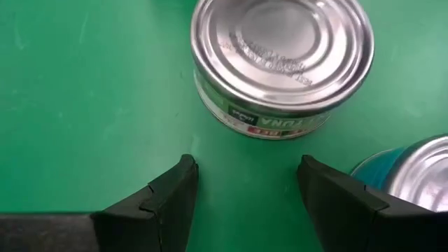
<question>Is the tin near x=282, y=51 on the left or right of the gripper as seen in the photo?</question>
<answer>Right</answer>
